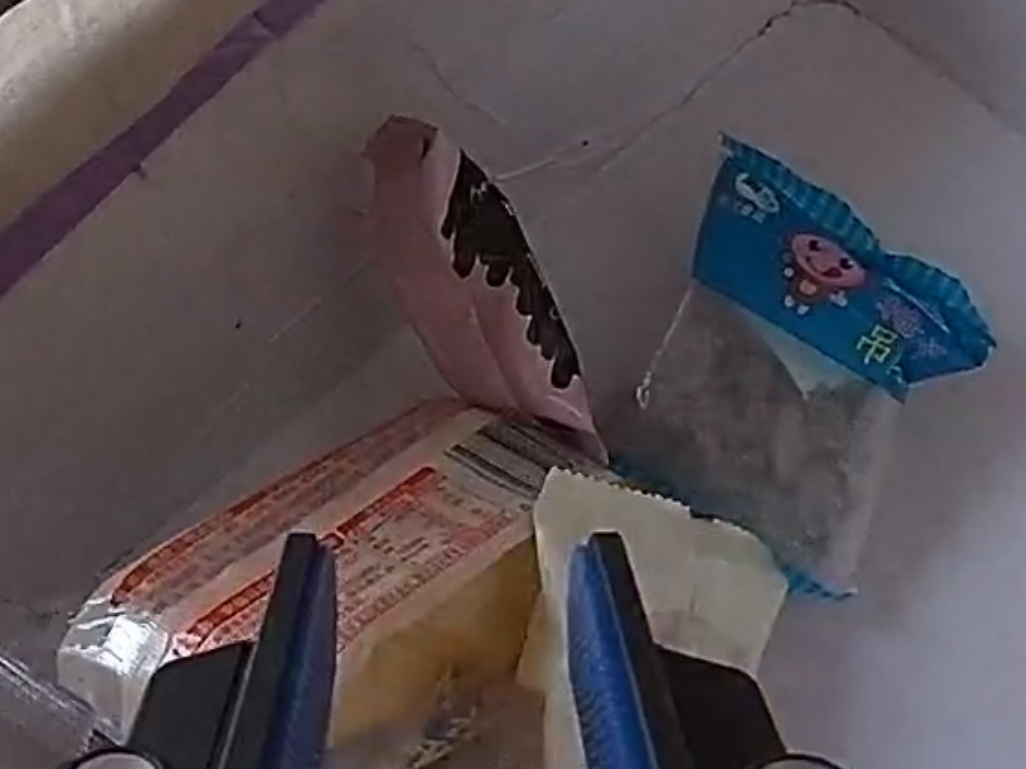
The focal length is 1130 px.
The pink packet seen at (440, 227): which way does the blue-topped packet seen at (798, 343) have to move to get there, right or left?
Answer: left
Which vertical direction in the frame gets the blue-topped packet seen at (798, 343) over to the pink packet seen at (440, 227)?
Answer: up
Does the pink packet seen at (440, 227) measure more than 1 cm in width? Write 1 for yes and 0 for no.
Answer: 1
